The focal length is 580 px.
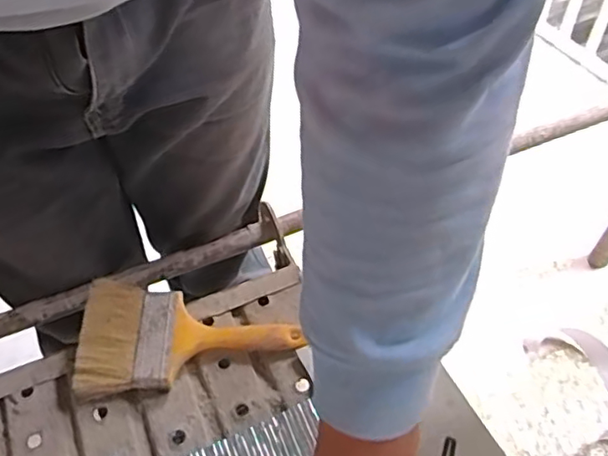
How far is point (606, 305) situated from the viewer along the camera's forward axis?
1.17m

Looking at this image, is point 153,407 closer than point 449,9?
No

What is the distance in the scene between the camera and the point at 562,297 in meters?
1.21

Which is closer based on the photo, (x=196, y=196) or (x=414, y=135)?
(x=414, y=135)

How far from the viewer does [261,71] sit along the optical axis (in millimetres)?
499

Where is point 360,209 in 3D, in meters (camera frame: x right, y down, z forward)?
(0.024, -0.008, 0.253)

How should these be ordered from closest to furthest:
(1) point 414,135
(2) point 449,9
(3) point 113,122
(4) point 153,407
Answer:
(2) point 449,9, (1) point 414,135, (3) point 113,122, (4) point 153,407

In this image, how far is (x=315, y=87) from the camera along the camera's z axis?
26.4cm

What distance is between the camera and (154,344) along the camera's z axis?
53.7 cm

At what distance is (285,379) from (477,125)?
37.6 centimetres

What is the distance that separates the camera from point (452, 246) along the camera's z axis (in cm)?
25.8

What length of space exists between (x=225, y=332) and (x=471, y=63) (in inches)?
16.06

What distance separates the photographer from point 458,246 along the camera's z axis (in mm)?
260

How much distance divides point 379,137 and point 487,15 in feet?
0.20

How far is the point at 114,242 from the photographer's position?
614 millimetres

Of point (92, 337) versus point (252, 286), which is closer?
point (92, 337)

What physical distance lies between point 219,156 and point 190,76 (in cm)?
9.6

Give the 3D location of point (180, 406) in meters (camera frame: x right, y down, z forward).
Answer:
(-0.113, 0.162, 0.528)

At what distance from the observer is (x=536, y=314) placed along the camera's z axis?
1.17 metres

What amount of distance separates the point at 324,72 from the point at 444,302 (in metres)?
0.12

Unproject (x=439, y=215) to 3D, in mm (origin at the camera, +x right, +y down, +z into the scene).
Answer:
(58, -5, 248)

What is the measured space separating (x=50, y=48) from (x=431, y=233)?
29.0cm

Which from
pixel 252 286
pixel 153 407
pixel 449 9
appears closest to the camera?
pixel 449 9
